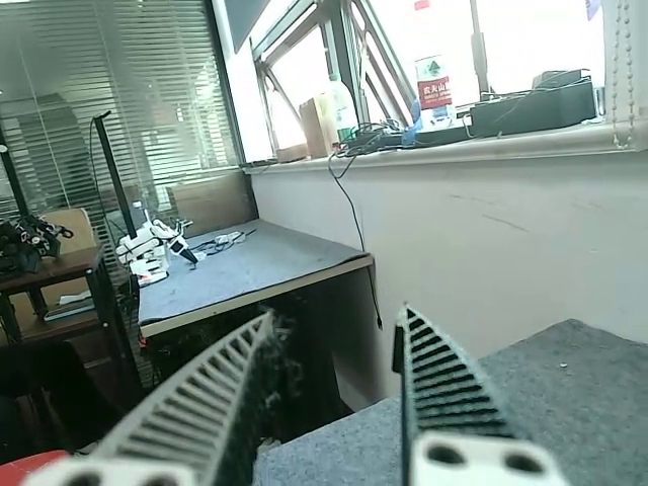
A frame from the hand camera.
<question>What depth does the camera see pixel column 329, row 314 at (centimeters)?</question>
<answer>Its depth is about 154 cm.</answer>
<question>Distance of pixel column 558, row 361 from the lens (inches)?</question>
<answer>About 22 in from the camera.</answer>
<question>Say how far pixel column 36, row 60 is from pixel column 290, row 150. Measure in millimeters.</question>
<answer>It's about 1130 mm.</answer>
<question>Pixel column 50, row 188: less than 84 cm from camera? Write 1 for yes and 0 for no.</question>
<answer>0</answer>
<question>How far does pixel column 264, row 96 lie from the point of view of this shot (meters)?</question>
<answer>It's 1.97 m away.</answer>
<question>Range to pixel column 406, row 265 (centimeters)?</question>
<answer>102 cm.</answer>
